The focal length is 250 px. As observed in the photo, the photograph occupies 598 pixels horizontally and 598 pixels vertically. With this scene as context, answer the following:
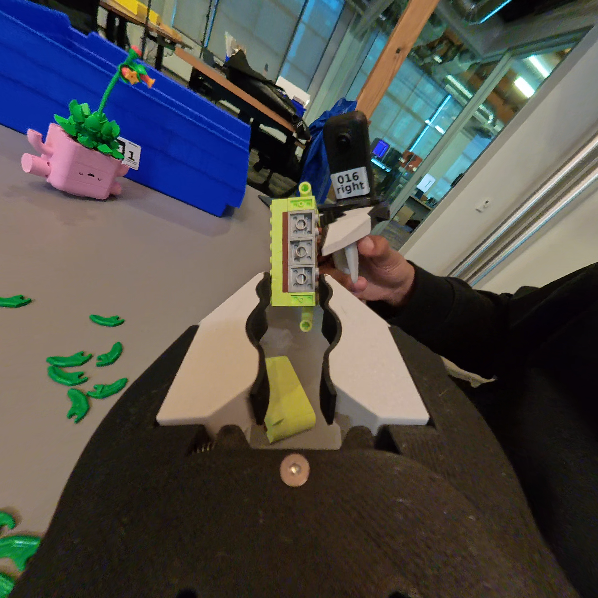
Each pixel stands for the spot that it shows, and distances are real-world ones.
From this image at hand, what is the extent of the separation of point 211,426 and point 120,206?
0.305 metres

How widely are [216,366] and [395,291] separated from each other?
295 millimetres

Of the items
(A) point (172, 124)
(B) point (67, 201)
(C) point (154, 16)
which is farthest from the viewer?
(C) point (154, 16)

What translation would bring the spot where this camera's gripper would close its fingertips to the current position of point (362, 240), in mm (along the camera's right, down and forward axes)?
(57, -39, 75)

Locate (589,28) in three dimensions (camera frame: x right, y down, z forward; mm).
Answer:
(2337, -2179, 2021)

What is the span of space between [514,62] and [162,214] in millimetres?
4308

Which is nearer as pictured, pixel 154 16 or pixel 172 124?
pixel 172 124

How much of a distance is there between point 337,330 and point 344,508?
5.6cm

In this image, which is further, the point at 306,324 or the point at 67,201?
the point at 67,201

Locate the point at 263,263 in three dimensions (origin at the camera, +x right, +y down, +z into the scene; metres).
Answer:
(-0.048, -0.049, 0.341)

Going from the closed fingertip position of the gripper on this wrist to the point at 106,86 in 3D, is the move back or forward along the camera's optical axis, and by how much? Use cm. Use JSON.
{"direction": "forward", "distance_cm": 10.4}

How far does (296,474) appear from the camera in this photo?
0.053 metres

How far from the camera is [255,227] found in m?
0.410

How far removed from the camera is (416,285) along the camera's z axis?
13.31 inches

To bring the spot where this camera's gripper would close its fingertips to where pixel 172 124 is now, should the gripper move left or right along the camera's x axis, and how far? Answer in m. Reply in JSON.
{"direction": "left", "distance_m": 0.143}

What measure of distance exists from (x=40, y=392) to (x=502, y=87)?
518.2 cm

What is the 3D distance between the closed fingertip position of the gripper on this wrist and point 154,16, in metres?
5.083

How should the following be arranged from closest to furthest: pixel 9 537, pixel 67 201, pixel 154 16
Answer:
pixel 9 537 → pixel 67 201 → pixel 154 16

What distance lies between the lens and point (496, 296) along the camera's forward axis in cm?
36.8

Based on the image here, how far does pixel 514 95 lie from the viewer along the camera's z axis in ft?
10.939

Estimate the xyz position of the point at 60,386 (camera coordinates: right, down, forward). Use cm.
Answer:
(-13.0, 4.8, 13.7)

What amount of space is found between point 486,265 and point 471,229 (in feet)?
1.520

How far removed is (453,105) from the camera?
4551mm

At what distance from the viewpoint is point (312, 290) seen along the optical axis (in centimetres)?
14.3

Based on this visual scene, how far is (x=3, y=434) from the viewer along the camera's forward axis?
114 millimetres

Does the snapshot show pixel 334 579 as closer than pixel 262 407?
Yes

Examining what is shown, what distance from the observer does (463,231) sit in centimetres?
275.8
